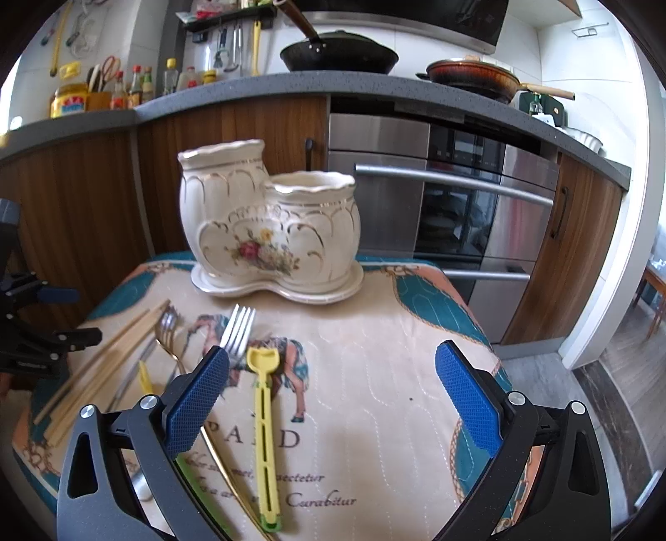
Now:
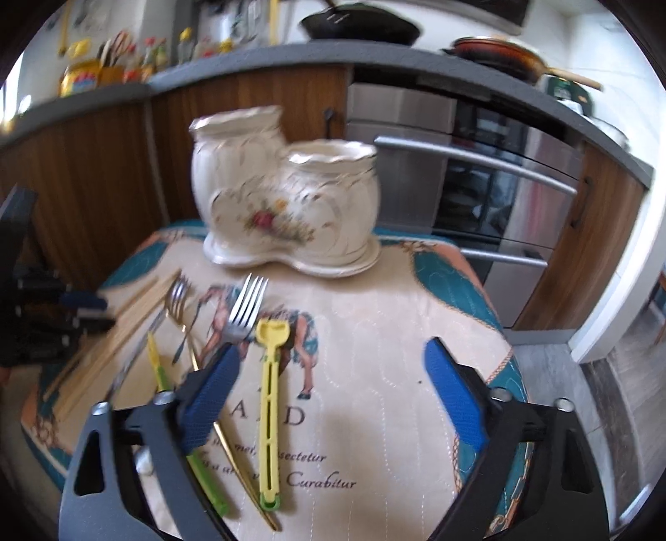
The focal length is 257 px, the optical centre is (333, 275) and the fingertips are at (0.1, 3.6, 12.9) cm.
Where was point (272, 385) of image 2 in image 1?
[265, 410]
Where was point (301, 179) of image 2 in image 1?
[286, 209]
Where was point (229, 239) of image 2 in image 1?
[217, 269]
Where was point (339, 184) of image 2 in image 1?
[321, 213]
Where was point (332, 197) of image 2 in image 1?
[316, 226]
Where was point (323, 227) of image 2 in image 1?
[308, 255]
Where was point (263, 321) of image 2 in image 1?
[253, 349]
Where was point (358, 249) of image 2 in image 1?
[342, 275]
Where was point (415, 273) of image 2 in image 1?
[399, 296]
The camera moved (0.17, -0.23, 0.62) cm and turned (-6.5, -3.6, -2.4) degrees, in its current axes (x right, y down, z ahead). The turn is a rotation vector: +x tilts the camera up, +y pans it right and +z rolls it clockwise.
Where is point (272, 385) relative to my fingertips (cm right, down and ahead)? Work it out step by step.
Match in image 1: (265, 410)
Lens distortion: too large to triangulate
Depth by eye ~ 14.7 cm
Right of the camera ~ -3.8 cm
Down from the camera ~ 6.9 cm
Offset = (right, down, depth) - fingertips = (-3.8, 6.9, 14.7) - (0.1, 3.6, 12.9) = (-3.9, 3.3, 1.8) cm
Between the fingers? no
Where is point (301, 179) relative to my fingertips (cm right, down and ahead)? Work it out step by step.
Match in image 1: (286, 209)
Lens distortion: small
With the camera's turn undone = (286, 209) rotated by (6.5, 3.6, 2.4) degrees = (305, 176)
Disparity in x = 305 - 301 = 4 px, too small to triangulate
Depth by eye ~ 18.1 cm
Right of the camera ~ -2.3 cm
Down from the camera ~ -7.1 cm
Offset = (right, down, depth) - fingertips = (-2.3, -7.1, 18.1) - (0.1, 3.6, 12.9) = (-2.4, -10.7, 5.2) cm
Between the fingers? no
